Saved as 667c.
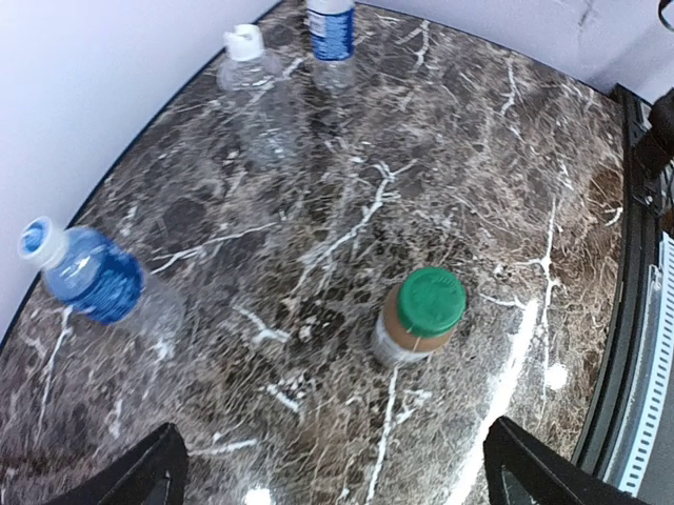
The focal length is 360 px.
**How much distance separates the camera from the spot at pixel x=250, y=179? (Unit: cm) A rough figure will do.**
44

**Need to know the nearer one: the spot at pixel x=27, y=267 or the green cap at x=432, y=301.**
green cap at x=432, y=301

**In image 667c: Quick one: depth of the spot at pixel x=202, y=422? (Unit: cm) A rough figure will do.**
33

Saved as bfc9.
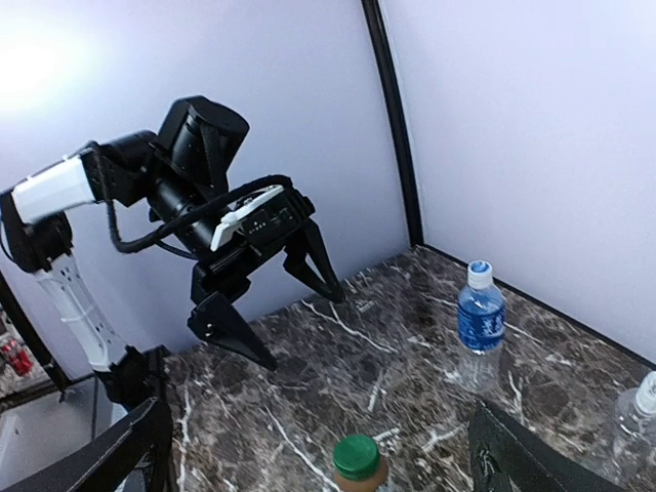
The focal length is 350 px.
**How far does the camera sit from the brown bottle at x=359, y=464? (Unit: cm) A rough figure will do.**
25

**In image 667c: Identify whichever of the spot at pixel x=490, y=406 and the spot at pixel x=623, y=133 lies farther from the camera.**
spot at pixel x=623, y=133

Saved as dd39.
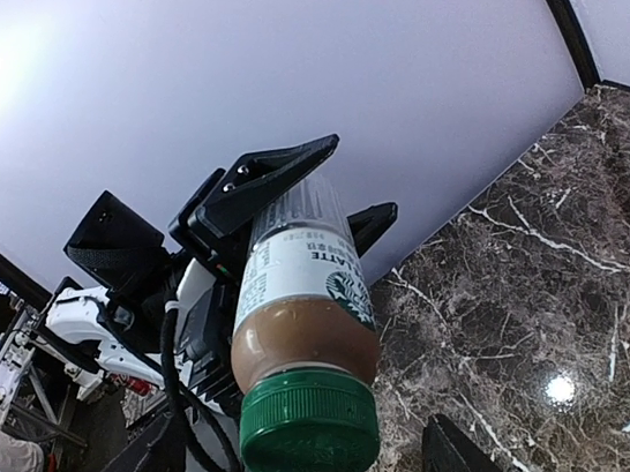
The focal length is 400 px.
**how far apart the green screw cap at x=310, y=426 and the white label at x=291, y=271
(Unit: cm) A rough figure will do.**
6

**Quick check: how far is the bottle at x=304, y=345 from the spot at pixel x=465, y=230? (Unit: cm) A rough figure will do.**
52

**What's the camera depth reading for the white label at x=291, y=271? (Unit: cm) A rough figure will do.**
14

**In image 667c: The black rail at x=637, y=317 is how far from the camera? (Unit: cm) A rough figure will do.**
34

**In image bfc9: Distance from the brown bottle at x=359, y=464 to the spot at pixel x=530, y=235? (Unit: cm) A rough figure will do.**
54

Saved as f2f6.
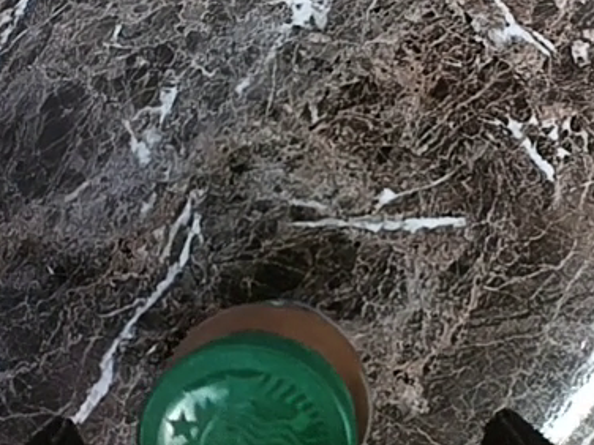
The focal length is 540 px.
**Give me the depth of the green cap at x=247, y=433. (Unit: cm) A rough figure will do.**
9

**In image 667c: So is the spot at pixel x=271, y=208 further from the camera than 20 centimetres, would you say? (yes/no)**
yes

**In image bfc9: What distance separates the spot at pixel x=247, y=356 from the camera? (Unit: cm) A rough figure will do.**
27

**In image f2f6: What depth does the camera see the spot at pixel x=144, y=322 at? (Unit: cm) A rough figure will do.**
26

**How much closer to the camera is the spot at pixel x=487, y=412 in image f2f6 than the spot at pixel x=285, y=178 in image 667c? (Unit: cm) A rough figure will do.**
19

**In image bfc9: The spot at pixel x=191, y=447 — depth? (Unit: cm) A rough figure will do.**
48

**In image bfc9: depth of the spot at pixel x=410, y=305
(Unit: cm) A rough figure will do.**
70

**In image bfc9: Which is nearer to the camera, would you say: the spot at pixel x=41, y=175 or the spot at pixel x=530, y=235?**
spot at pixel x=41, y=175

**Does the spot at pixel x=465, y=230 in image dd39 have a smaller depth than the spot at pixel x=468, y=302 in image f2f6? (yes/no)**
no

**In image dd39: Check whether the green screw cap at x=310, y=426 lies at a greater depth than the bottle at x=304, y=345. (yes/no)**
no

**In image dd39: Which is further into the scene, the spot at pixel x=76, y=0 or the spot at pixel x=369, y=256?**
spot at pixel x=369, y=256

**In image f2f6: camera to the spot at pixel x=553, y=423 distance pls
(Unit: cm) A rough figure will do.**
24

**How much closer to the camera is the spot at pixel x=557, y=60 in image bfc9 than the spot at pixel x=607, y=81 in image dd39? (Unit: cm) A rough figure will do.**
16

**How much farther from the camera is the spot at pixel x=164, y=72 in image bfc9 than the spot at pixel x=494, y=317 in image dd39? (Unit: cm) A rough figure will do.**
15

